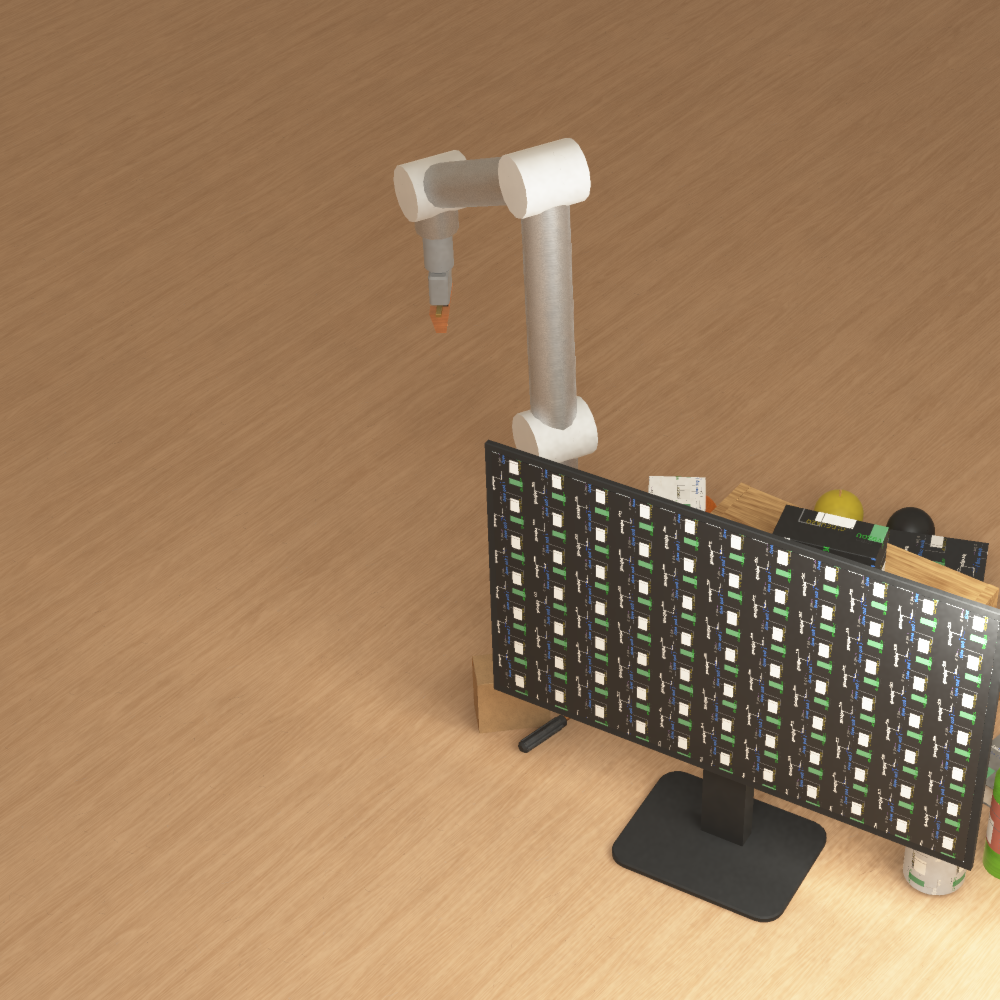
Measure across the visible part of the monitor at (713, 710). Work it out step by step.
Real span: about 60.7 cm
Opposite edges: (492, 637), (982, 799)
Span in pixels = sqrt((982 - 492)^2 + (799 - 637)^2) = 516 px
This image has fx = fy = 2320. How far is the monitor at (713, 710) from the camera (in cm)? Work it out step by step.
Distance = focal length * real span / span in pixels = 2320 * 60.7 / 516 = 272.9 cm
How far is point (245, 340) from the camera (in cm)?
360.7
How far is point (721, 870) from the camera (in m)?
2.723
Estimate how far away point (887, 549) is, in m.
2.879
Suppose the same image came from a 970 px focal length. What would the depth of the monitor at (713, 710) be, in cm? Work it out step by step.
Distance = focal length * real span / span in pixels = 970 * 60.7 / 516 = 114.1 cm
